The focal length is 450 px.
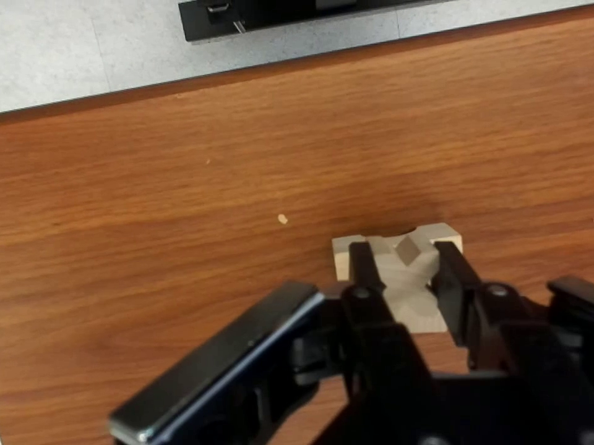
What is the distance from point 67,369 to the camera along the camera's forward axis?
0.27 m

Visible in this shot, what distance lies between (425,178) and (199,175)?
0.383 feet

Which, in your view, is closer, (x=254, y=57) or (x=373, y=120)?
(x=373, y=120)

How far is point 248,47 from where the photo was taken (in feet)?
3.13

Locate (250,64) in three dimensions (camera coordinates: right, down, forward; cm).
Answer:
(-9.5, -33.1, 96.1)

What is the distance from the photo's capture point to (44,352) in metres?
0.27

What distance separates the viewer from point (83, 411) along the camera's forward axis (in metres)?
0.27

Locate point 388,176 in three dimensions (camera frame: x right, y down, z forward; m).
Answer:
(0.047, -0.024, 0.233)

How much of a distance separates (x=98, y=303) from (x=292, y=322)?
181mm

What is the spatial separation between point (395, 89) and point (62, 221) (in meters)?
0.18

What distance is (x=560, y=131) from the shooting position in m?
0.22

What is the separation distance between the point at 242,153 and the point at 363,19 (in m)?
0.81

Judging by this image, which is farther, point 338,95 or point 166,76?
point 166,76

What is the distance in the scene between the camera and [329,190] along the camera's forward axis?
23.6 cm

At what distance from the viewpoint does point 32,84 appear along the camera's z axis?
0.99m

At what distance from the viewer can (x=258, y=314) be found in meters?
0.12

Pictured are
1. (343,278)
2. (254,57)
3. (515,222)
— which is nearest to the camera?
(343,278)

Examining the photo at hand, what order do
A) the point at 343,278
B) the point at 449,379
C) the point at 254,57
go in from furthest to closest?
the point at 254,57 > the point at 343,278 > the point at 449,379

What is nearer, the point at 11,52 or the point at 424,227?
the point at 424,227

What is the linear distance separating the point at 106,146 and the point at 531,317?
0.21 meters

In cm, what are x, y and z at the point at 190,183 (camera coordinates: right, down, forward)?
(-5.5, -2.0, 23.9)

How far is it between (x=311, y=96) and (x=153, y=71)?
0.85 meters

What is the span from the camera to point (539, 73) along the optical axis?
0.712 feet
